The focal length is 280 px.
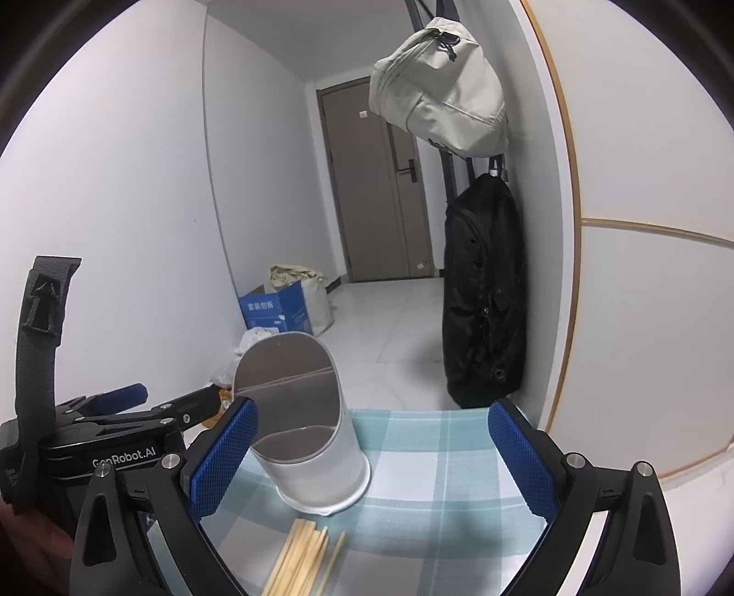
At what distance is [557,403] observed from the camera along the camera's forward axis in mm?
332

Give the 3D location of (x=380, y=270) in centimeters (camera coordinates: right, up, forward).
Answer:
(4.7, 45.5, 266.0)

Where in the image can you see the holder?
(305,427)

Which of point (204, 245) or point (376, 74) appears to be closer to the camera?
point (376, 74)

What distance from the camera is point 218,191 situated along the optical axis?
1.229 m

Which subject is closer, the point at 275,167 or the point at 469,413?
the point at 469,413

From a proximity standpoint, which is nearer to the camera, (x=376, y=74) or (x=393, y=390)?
(x=376, y=74)

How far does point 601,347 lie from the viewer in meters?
0.280

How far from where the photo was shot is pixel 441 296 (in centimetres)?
205.0

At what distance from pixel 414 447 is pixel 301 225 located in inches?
80.42

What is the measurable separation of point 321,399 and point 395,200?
236.0cm

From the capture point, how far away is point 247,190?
145.2cm

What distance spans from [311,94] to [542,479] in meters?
2.974

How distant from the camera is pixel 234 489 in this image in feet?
0.930

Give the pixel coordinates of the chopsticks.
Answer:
(303, 564)

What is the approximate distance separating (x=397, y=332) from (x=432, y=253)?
1.142m

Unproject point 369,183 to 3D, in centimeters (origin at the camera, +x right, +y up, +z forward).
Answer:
(-5.4, 120.7, 232.7)

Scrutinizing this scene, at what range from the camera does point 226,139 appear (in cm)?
121.8

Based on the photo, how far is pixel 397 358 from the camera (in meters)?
1.349
